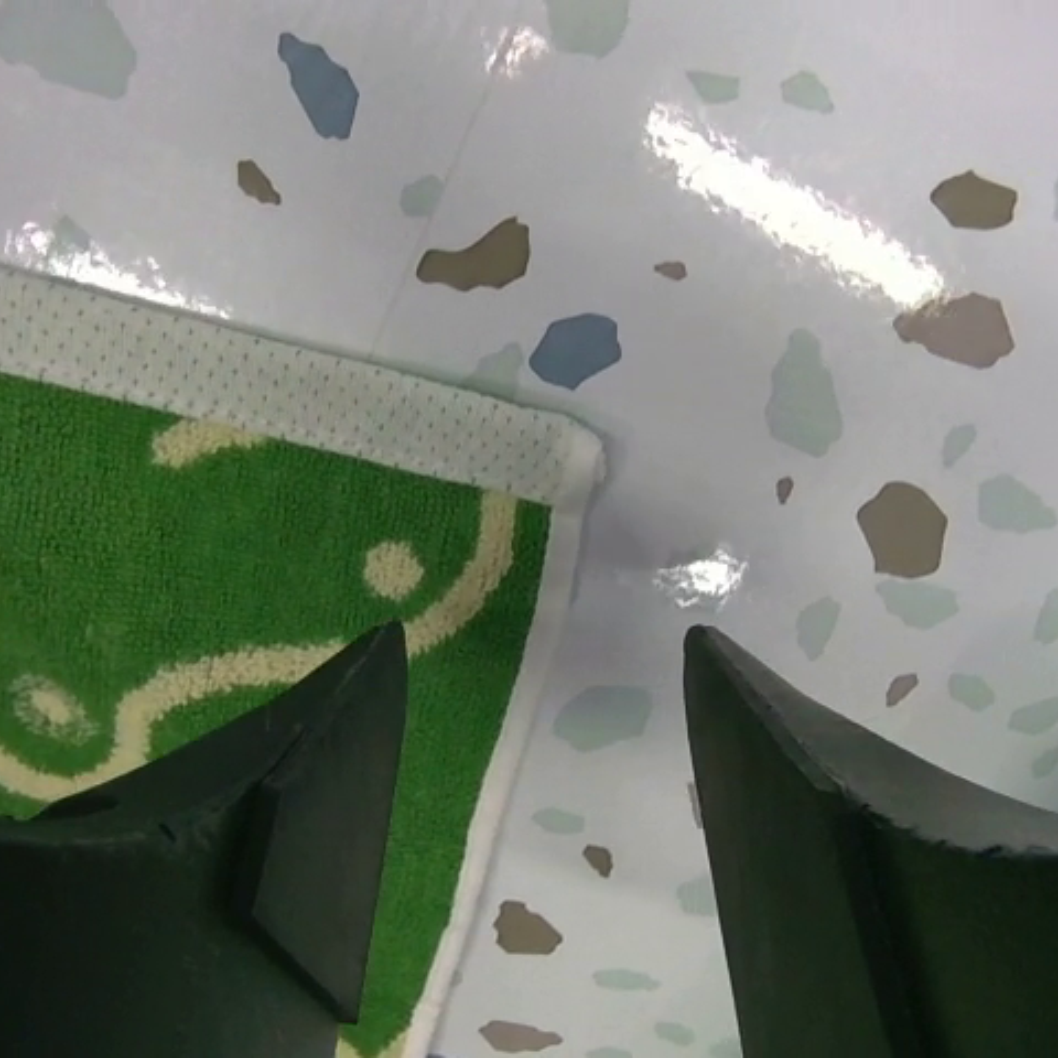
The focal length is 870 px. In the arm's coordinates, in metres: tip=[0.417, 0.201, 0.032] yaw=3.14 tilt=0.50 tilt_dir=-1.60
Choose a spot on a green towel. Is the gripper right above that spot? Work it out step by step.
Green towel: pixel (76, 578)
Where the gripper would land: (542, 595)
Gap right in the picture ≈ -0.088 m
Gap up in the picture ≈ 0.006 m
Picture right, in the arm's axes = (cos(yaw), sin(yaw)) = (cos(3.14), sin(3.14)) = (-1.000, 0.002)
Picture up, in the arm's axes = (-sin(yaw), cos(yaw)) = (-0.002, -1.000)
Move = gap right · picture right + gap up · picture up = -0.088 · (-1.000, 0.002) + 0.006 · (-0.002, -1.000) = (0.088, -0.006) m
New position = tip + move = (0.417, 0.201) + (0.088, -0.006) = (0.505, 0.195) m
Length of the move = √(0.088² + (-0.006)²) = 0.088 m
Lined up (within 0.02 m)? 0.088 ≥ 0.02, so no
